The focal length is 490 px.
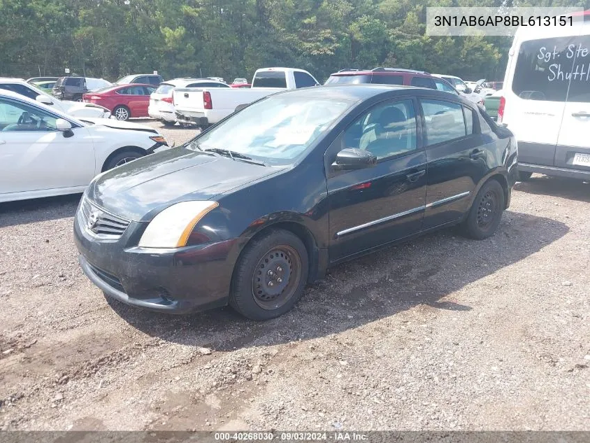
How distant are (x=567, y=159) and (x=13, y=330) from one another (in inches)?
284

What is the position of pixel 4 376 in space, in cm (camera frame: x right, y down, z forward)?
(-180, 95, 304)

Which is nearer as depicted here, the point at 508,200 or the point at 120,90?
the point at 508,200

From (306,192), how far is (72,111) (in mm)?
10896

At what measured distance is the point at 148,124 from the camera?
17.7 metres

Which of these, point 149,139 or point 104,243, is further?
point 149,139

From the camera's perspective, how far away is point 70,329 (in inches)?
141

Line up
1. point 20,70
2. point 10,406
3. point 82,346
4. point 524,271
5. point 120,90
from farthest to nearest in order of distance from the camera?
1. point 20,70
2. point 120,90
3. point 524,271
4. point 82,346
5. point 10,406

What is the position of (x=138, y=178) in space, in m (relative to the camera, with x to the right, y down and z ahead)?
(-1.25, -0.34, 3.93)

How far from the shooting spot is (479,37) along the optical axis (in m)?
54.7

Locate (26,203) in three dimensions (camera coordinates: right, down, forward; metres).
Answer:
(-3.77, -0.25, 6.89)

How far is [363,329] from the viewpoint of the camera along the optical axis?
12.0ft

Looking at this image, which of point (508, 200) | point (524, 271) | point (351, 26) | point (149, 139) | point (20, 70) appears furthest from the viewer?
point (351, 26)

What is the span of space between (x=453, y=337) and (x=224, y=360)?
5.43ft

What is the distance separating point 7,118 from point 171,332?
4.42m

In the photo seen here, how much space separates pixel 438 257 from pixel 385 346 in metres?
1.94

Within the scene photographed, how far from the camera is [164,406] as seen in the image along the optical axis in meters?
2.81

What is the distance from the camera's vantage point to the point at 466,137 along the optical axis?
5165 millimetres

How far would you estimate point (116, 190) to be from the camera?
3.82 m

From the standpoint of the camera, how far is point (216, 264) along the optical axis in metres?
3.33

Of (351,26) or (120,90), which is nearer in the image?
(120,90)

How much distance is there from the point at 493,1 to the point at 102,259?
68954mm

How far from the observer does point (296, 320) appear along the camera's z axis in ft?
12.4
